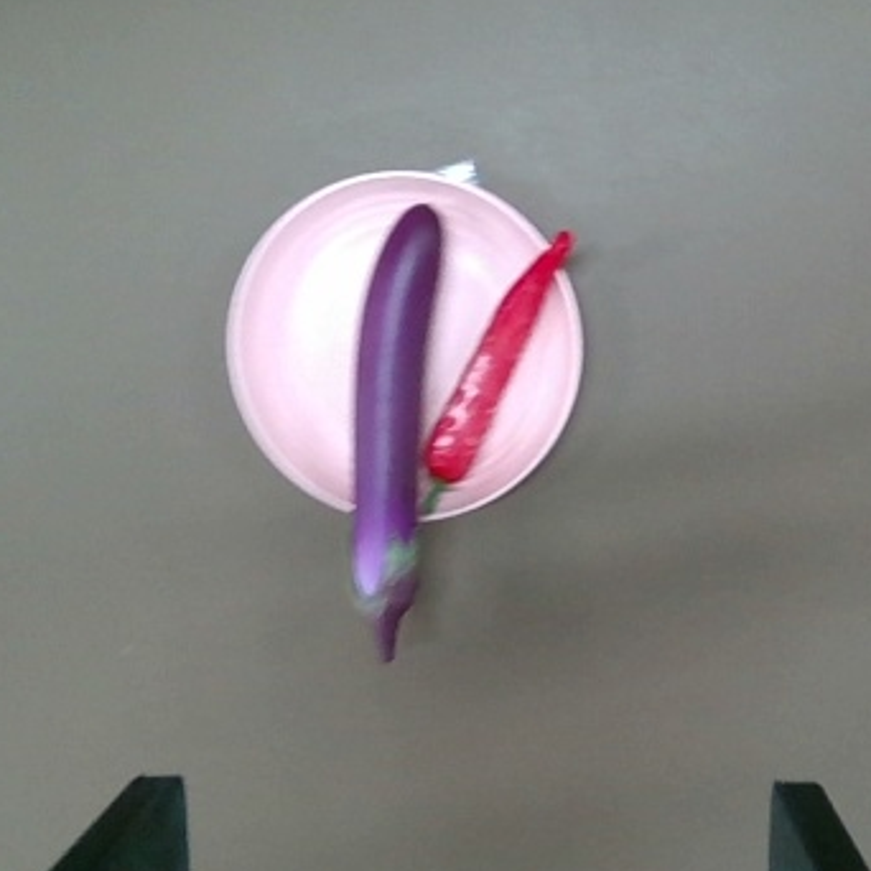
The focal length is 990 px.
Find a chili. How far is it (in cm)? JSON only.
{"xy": [500, 352], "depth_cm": 55.2}
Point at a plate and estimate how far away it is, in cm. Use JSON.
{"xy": [294, 347], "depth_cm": 57.9}
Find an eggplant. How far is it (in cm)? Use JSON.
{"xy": [396, 406], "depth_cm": 54.2}
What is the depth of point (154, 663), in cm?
61.6
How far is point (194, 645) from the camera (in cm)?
61.4
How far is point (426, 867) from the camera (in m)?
0.632
